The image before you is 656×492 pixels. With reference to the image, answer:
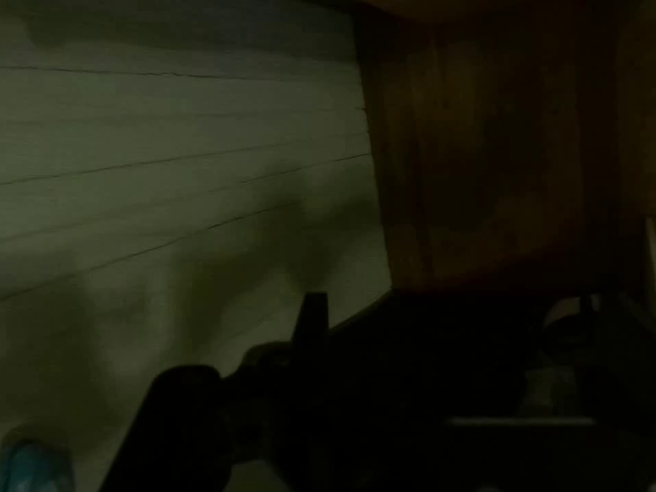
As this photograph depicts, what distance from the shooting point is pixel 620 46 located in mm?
1236

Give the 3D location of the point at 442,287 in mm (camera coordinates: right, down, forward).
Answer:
(390, 141, 1678)

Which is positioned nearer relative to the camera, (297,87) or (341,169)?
(297,87)

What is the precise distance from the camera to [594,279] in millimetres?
1418

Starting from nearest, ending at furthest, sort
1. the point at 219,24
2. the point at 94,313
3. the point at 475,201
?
1. the point at 94,313
2. the point at 219,24
3. the point at 475,201

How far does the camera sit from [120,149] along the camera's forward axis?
903 mm

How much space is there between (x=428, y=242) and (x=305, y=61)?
69.2cm

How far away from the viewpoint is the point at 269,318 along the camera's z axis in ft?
4.08

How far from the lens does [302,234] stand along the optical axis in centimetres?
135.4

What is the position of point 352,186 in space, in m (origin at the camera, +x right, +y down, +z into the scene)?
(0.078, -0.186, 1.577)

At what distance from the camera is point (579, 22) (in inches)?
50.00

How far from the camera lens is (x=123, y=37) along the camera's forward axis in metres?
0.91

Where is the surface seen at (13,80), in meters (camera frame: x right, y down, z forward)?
(-0.448, -0.236, 0.761)

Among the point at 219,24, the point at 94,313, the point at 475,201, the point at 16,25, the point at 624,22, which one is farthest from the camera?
the point at 475,201

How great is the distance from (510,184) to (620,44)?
458 millimetres

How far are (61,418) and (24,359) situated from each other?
4.55 inches

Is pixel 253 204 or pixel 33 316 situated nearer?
pixel 33 316

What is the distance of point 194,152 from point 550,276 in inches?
42.64

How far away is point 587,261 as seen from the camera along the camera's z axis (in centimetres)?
141.5

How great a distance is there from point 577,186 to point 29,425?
4.473 feet

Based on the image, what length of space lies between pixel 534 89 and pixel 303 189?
2.310 ft

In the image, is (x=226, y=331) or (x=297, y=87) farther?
(x=297, y=87)

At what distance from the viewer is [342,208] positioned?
1.52m
